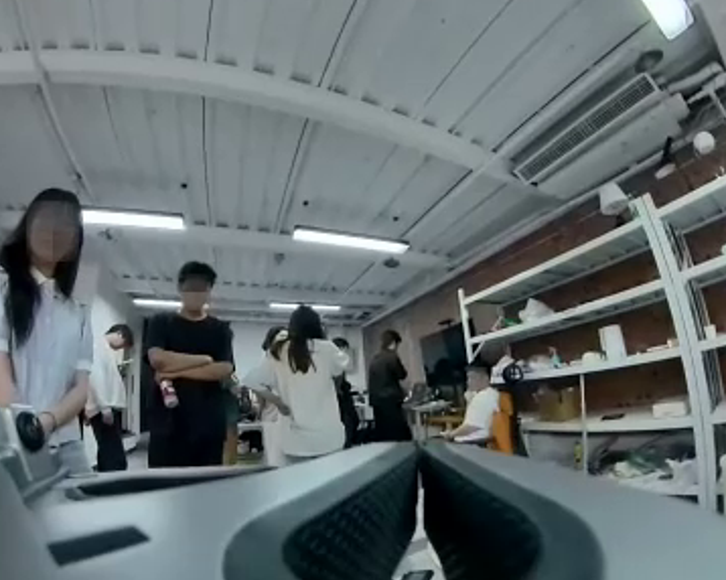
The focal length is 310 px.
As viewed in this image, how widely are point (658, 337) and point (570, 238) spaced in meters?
1.365

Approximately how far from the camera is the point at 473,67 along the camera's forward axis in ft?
5.708

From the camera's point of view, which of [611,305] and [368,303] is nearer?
[611,305]

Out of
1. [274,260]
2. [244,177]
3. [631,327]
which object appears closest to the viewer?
[631,327]

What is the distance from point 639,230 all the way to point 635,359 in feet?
3.065

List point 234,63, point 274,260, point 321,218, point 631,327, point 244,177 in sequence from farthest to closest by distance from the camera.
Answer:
point 274,260
point 321,218
point 244,177
point 631,327
point 234,63

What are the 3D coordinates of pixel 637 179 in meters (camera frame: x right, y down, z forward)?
(2.465, -1.041, 2.019)

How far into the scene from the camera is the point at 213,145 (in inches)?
96.40

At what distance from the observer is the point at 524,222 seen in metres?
3.262

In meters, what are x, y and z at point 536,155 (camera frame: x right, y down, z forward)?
(1.435, -1.163, 2.194)

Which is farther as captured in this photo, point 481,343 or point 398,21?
point 481,343

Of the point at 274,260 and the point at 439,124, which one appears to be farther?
the point at 274,260

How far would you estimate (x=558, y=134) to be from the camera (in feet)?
6.453

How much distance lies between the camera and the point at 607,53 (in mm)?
1394

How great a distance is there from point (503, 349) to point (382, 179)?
250.1 centimetres

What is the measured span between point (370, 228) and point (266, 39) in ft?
8.425

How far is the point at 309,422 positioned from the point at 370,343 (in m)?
4.891

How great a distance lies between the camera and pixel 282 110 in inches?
75.22

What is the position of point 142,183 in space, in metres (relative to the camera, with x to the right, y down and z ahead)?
(-2.295, -1.075, 2.810)

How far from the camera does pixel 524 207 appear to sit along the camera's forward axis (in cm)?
342.8

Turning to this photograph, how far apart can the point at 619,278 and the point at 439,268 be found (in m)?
3.005

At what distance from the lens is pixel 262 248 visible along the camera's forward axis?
13.109 feet

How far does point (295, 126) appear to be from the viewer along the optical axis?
91.74 inches
